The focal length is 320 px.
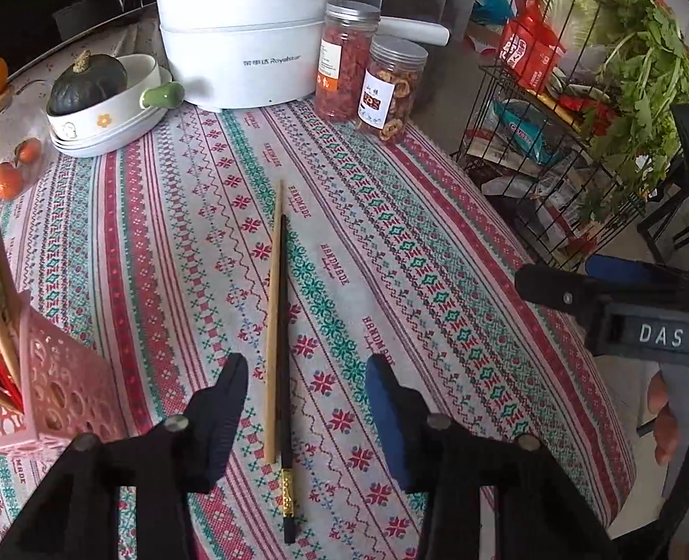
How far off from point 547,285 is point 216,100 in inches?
14.37

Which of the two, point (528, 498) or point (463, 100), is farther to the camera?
point (463, 100)

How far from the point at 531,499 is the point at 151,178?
34.9 centimetres

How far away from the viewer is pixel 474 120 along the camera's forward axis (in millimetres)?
480

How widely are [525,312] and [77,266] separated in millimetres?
395

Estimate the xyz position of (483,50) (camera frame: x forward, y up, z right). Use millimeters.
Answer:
(1794, 1723, 1126)

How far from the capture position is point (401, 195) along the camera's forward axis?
0.985 feet

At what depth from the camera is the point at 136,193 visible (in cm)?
25.1

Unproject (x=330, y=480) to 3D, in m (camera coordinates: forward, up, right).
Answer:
(0.169, -0.123, -0.005)

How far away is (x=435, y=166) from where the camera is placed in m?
0.335

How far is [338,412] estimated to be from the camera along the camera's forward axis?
0.192m

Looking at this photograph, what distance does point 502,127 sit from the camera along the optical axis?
1.342 feet

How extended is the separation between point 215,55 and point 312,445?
36.4cm

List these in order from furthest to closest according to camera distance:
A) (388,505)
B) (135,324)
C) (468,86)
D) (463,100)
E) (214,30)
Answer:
(468,86) > (463,100) > (214,30) > (135,324) > (388,505)

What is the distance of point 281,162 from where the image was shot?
11.71 inches

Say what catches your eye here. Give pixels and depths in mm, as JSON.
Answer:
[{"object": "striped patterned tablecloth", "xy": [423, 278], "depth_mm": 256}, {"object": "dark green squash", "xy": [87, 84], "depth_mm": 202}, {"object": "pink perforated utensil holder", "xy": [56, 397], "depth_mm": 98}, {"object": "white Royalstar pot", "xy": [242, 50], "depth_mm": 251}]

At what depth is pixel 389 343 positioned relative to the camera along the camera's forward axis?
222mm

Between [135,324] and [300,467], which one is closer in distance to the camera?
[300,467]
